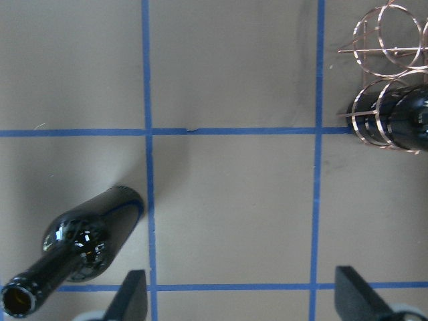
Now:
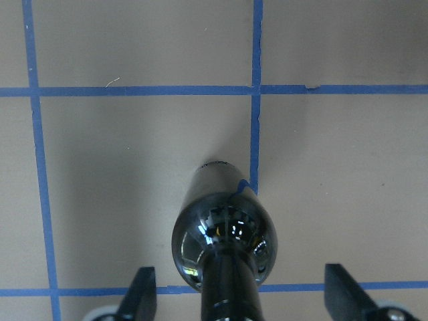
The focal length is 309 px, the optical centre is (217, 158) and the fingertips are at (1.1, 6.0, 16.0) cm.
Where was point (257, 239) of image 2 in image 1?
[96, 242]
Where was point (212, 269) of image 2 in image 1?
[48, 253]
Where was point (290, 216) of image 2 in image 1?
[181, 228]
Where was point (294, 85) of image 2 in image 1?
[177, 128]
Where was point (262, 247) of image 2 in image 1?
[100, 247]
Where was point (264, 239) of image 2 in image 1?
[104, 243]
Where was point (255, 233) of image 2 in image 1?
[96, 239]
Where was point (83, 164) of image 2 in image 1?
[21, 186]
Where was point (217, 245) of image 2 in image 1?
[61, 242]
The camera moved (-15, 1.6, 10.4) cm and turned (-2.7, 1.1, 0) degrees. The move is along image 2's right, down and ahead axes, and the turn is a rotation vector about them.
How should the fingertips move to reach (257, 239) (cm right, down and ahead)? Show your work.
In image 1: (96, 242)
Lens distortion: small
With the camera's turn undone = (96, 242) rotated by (2.7, -1.1, 0) degrees = (91, 227)
Shift in x = 91 - 257 = -166 px
Pixels from centre = 91 - 217 = -126 px
Depth = (focal length × move right - pixels from centre × move ahead) / shift = (309 × (-15) - (-126) × 10.4) / (-166) = (-4635 - (-1310.4)) / (-166) = -3324.6 / (-166) = 20.0 cm
Right of the camera = (x - centre x) × depth / focal length = (257 - 217) × 20.0 / 309 = 2.6 cm
Down from the camera = (y - centre y) × depth / focal length = (239 - 158) × 20.0 / 309 = 5.2 cm
From the fingertips = (right, down, depth) - fingertips = (2.6, 5.2, 20.0) - (1.1, 6.0, 16.0) = (1.5, -0.8, 4.0) cm
Is that point where the fingertips would close? no
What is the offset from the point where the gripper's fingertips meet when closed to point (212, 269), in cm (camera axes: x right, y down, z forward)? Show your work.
In image 1: (48, 253)
Lens distortion: small
With the camera's turn undone = (48, 253) rotated by (2.7, -1.1, 0) degrees = (43, 238)
Shift in x = 43 - 212 = -169 px
Pixels from centre = 43 - 217 = -174 px
Depth = (focal length × move right - pixels from centre × move ahead) / shift = (309 × (-15) - (-174) × 10.4) / (-169) = (-4635 - (-1809.6)) / (-169) = -2825.4 / (-169) = 16.7 cm
Right of the camera = (x - centre x) × depth / focal length = (212 - 217) × 16.7 / 309 = -0.3 cm
Down from the camera = (y - centre y) × depth / focal length = (269 - 158) × 16.7 / 309 = 6.0 cm
From the fingertips = (right, down, depth) - fingertips = (-0.3, 6.0, 16.7) - (1.1, 6.0, 16.0) = (-1.4, 0.0, 0.7) cm
Is that point where the fingertips would close? maybe
